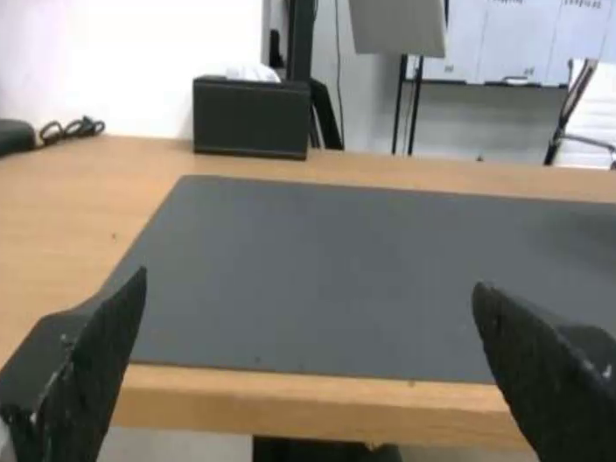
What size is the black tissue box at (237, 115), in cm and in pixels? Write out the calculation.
True size ≈ 19.9 cm
Opposite edges: (194, 113), (309, 121)
Size in pixels = √((309 - 194)² + (121 - 113)²) = 115 px
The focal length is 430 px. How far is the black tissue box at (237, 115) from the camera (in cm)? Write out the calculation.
Depth = focal length · true size / size in pixels = 430 · 19.9 / 115 = 74.4 cm
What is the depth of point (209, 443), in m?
1.171
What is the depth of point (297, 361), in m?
0.282
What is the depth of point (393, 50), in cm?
194.3
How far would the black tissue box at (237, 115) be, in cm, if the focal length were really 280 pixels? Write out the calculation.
Depth = focal length · true size / size in pixels = 280 · 19.9 / 115 = 48.5 cm
